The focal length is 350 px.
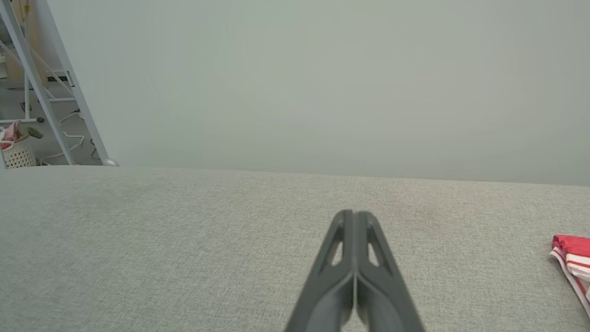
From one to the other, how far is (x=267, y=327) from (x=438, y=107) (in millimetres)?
478

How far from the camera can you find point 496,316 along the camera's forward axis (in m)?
0.231

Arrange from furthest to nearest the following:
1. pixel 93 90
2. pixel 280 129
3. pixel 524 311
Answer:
pixel 93 90
pixel 280 129
pixel 524 311

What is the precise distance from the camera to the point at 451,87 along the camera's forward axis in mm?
561

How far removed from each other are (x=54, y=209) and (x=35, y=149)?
1.516m

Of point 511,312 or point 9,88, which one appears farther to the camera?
point 9,88

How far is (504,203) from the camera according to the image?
0.369 metres

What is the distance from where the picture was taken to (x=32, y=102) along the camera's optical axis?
2529 millimetres

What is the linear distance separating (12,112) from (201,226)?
2.777 metres

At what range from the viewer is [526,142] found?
0.555 metres

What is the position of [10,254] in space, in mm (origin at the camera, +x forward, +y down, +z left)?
(376, 90, 285)

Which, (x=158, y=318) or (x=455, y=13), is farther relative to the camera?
(x=455, y=13)

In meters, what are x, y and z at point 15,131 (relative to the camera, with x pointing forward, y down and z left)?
(1.580, -0.140, 1.153)

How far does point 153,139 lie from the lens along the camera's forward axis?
0.842 m

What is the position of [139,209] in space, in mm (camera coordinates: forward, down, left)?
(426, 51, 178)

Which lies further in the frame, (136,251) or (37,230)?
(37,230)

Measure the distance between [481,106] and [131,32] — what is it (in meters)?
0.667

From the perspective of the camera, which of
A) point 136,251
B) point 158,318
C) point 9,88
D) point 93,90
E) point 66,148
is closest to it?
point 158,318

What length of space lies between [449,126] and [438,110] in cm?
3.6

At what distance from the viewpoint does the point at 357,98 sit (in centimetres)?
62.6

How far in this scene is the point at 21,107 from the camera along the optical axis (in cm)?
257.6

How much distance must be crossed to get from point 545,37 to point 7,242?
2.419 feet

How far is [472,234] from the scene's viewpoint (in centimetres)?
31.9
